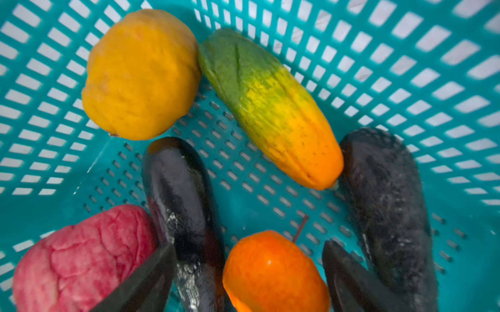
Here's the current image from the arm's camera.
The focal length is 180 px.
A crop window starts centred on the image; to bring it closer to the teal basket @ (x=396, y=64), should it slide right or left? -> right
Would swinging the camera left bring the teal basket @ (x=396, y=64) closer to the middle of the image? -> no
